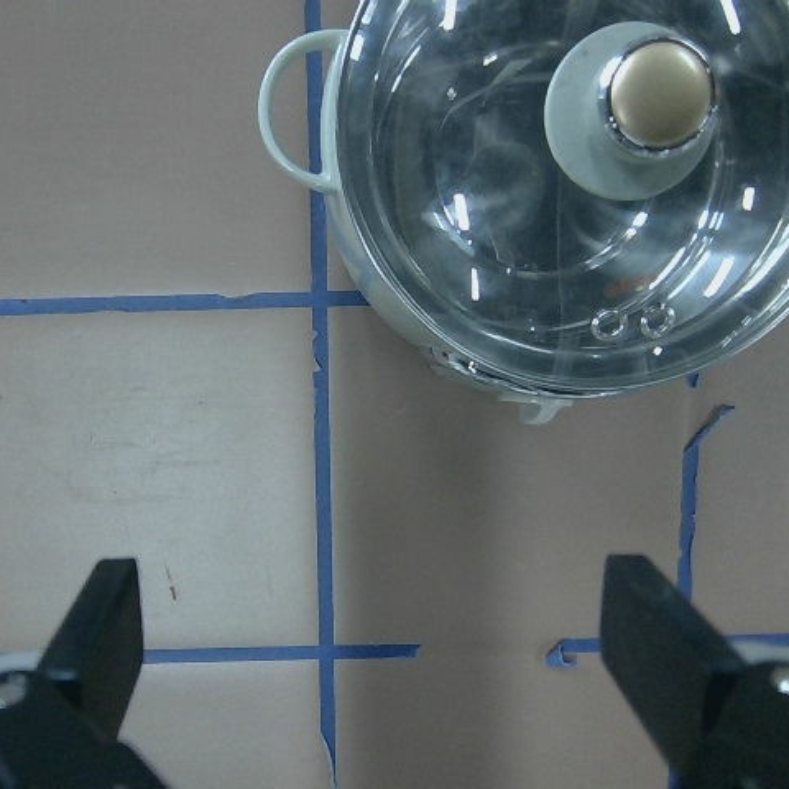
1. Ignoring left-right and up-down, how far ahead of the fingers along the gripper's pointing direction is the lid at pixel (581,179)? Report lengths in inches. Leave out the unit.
6.8
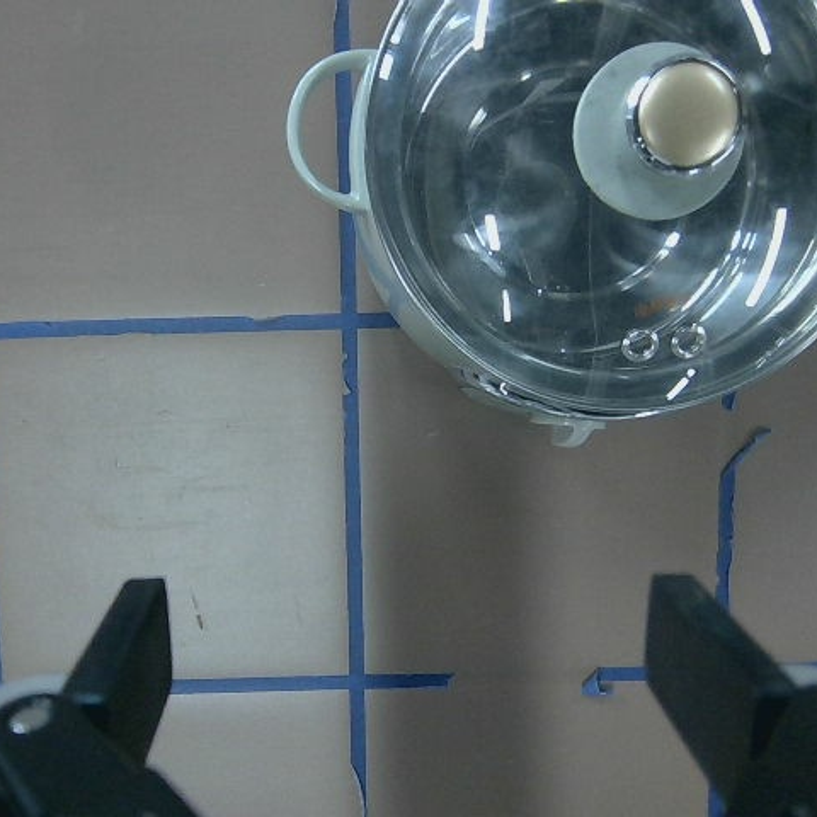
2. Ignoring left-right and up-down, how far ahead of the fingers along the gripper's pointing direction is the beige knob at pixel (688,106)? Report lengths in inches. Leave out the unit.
6.4
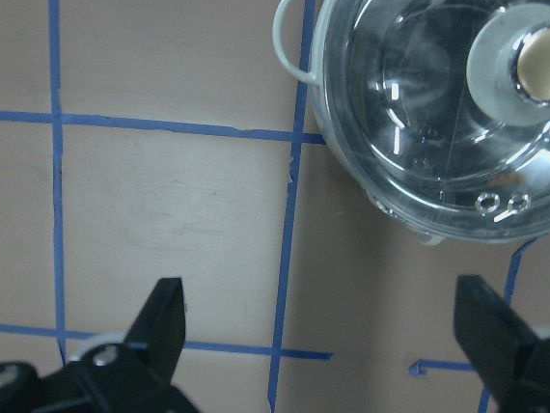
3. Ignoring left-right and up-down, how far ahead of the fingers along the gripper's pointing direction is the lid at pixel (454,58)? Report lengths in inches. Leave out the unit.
9.7
